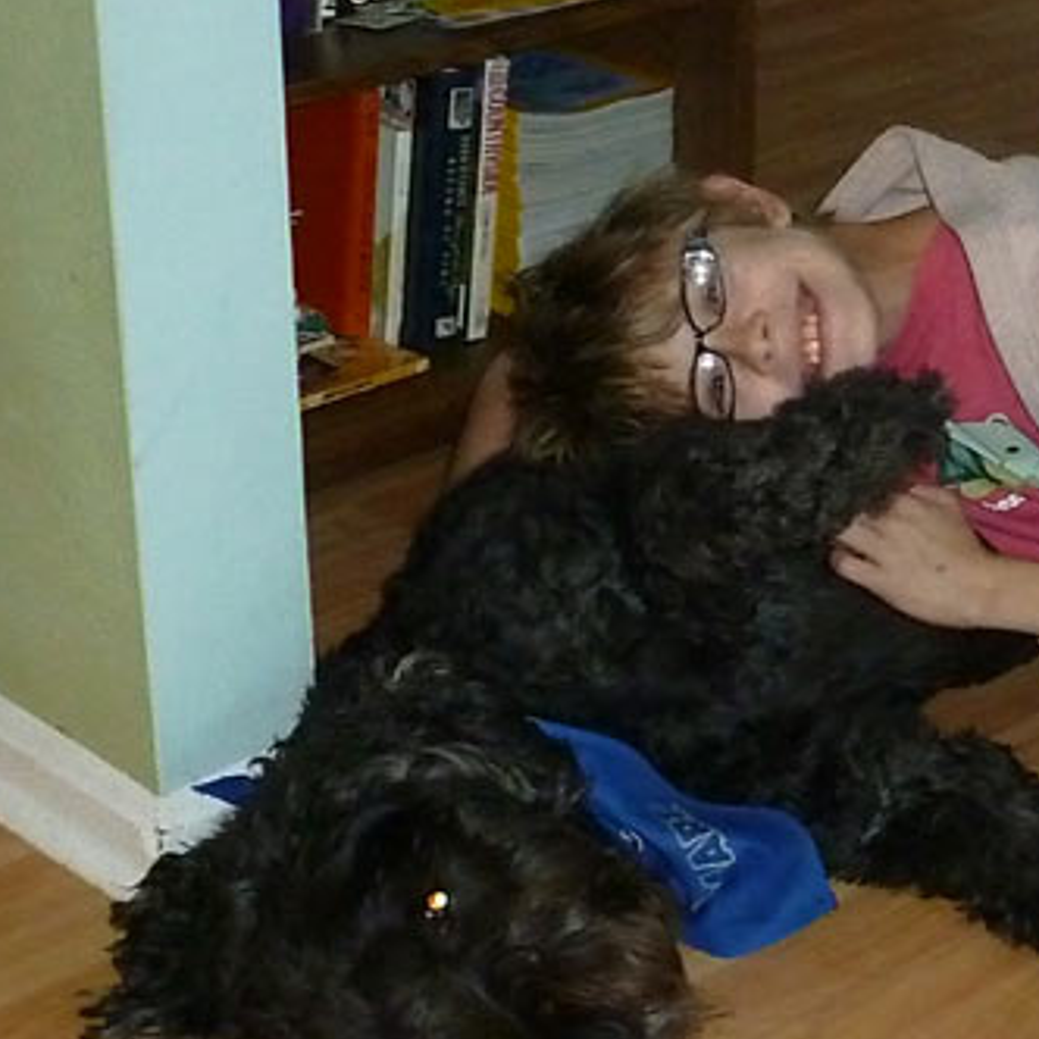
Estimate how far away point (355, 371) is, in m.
2.945
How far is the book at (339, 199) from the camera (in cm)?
295.1
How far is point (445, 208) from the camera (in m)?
3.002
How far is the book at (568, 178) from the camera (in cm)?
314.8
